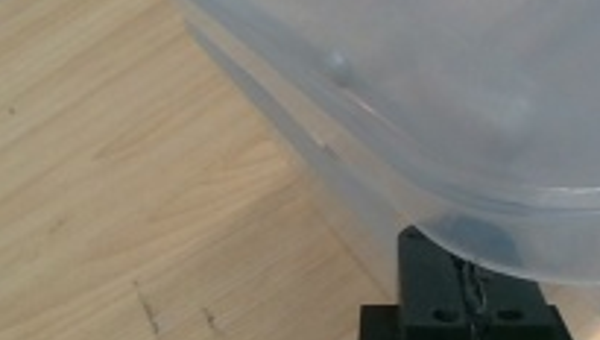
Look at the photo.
How far away from the viewer does point (147,1) sit?
=> 39.2 cm.
Quick one: point (1,326) or point (446,282), which is farther out from the camera?
=> Point (1,326).
Work out how far point (174,60) is from the camera's viewpoint.
=> 35.3 cm.
Along the viewing direction, how far away is point (92,274)?
=> 28.6 cm.
